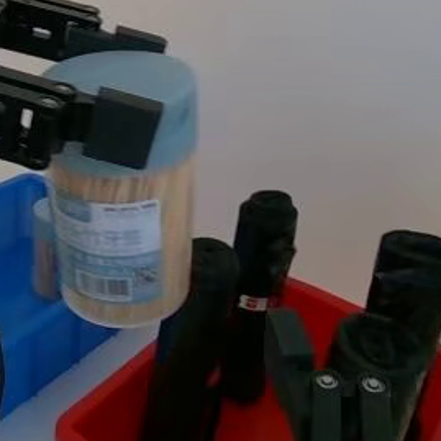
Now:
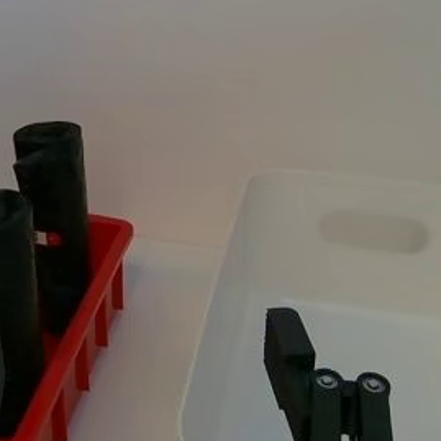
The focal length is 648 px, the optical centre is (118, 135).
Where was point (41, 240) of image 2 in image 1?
hidden
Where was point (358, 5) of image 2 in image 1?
out of view
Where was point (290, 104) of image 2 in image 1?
out of view
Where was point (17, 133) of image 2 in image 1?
[385, 237]
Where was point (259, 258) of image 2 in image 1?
out of view
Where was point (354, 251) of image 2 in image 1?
out of view
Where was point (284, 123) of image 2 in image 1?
out of view
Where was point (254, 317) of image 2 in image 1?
out of view
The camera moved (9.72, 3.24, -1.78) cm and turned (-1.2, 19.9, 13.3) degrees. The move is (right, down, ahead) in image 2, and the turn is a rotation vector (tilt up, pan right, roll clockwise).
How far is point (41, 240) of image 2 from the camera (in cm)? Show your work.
In image 1: hidden, so can't triangulate
Depth by eye ≈ 45.1 cm
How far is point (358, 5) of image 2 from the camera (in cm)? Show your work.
In image 1: out of view, so can't triangulate
Depth by eye ≈ 48.7 cm
